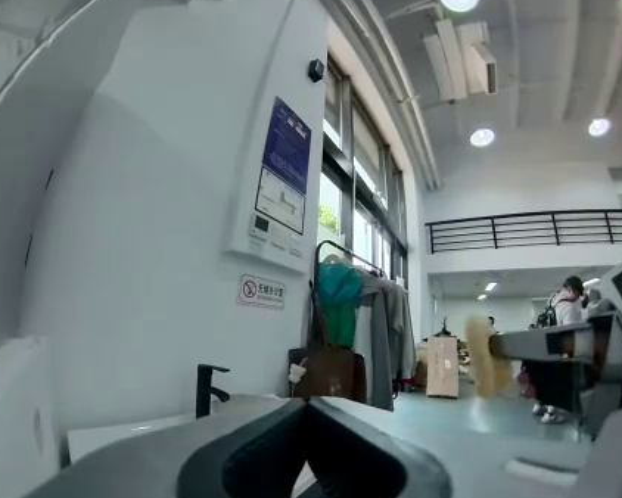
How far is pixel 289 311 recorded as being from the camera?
96.9 centimetres

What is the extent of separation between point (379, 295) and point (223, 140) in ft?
3.23

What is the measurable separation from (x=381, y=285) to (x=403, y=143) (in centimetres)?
413.4

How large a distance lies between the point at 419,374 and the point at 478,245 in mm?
3381

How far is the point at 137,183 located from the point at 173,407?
25.80 inches

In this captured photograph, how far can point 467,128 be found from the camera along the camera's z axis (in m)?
4.47

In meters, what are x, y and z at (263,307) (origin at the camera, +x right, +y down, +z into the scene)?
(-0.193, 0.230, 0.854)

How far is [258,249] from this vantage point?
0.83 meters

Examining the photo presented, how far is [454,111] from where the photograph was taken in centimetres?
420.0

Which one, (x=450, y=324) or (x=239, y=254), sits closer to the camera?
(x=239, y=254)

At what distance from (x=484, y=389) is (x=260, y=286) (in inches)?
31.20

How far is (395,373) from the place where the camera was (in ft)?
4.09

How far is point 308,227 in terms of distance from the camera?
111.7 centimetres

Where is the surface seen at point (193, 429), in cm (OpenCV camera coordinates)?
(-4.3, 6.3, 5.8)

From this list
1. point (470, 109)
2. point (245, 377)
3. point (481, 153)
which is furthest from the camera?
point (481, 153)

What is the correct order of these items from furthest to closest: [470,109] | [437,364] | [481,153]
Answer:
[481,153] → [470,109] → [437,364]

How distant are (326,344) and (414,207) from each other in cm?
447.1

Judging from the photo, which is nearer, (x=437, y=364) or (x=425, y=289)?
(x=437, y=364)

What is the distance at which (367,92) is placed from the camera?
324.3 cm

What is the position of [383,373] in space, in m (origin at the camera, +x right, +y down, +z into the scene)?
(0.359, 0.589, 0.932)

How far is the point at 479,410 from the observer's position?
1891 mm

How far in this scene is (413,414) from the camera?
6.271 feet

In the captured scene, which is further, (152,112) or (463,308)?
(463,308)
